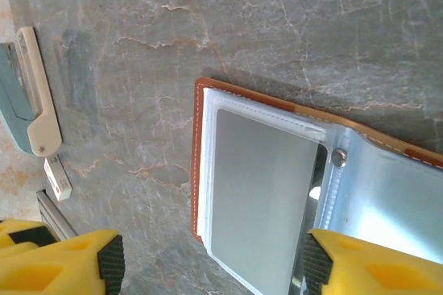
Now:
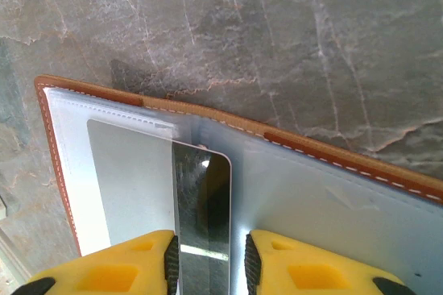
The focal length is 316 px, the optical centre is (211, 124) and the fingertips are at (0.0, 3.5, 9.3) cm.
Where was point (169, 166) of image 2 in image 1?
[310, 164]
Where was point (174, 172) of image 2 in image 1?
[313, 170]
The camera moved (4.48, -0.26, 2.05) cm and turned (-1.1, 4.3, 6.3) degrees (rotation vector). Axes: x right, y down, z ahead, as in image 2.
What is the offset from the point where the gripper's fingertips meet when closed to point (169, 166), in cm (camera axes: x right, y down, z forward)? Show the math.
Same point in image 1: (310, 164)
Lens distortion: small
With the camera's turn undone = (310, 164) rotated by (1.1, -4.3, -6.3) degrees = (288, 148)
Disparity in x = 288 − 169 = 119 px
Pixels from centre = 288 − 211 = 77 px
Depth = (focal length × move right − pixels from centre × move ahead) ÷ disparity = (316 × 4.48 − 77 × 2.05) ÷ 119 = (1415.68 − 157.85) ÷ 119 = 1257.83 ÷ 119 = 10.6 cm
Right of the camera = (x − centre x) × depth ÷ focal length = (169 − 211) × 10.6 ÷ 316 = -1.4 cm
Down from the camera = (y − centre y) × depth ÷ focal length = (166 − 124) × 10.6 ÷ 316 = 1.4 cm
Offset = (right, down, depth) − fingertips = (-1.4, 1.4, 10.6) − (0.0, 3.5, 9.3) = (-1.4, -2.1, 1.3) cm
Would closing now pinch that exact spot? no
